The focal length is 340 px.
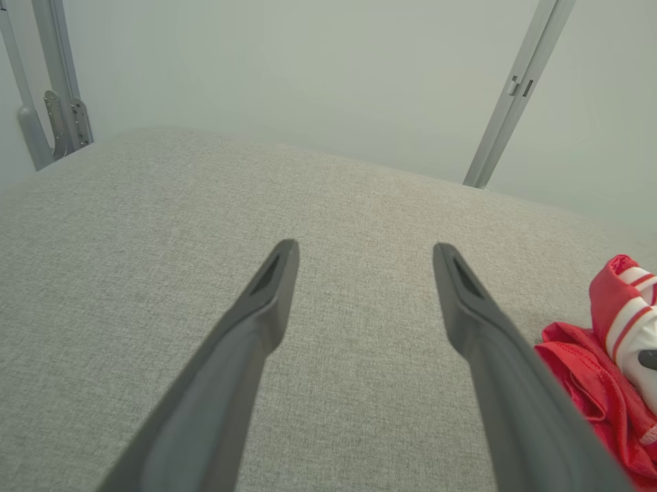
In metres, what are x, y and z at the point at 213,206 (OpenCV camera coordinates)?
(-0.110, -0.038, 0.324)

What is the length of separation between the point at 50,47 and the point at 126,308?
0.814 m

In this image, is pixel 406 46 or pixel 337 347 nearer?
pixel 337 347

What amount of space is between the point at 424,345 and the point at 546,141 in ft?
2.309

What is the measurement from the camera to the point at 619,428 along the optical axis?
18.8cm

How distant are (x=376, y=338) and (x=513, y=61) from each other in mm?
666

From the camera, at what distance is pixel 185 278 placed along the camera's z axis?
0.832 ft

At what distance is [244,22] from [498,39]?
49.7cm

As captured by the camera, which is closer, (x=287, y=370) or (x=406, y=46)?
(x=287, y=370)

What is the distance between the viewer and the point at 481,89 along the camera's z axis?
658mm

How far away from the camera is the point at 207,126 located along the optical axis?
784mm

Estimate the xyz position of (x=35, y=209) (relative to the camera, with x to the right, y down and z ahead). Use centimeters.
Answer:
(-25.4, -3.2, 29.6)

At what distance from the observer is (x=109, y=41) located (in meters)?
0.703

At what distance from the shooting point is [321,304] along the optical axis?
25.2 centimetres

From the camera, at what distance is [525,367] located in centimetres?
6.2

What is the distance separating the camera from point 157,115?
786 mm

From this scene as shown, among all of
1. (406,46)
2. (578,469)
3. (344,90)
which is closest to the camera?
(578,469)

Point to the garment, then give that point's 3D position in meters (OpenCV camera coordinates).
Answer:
(599,397), at (0.170, 0.096, 0.197)
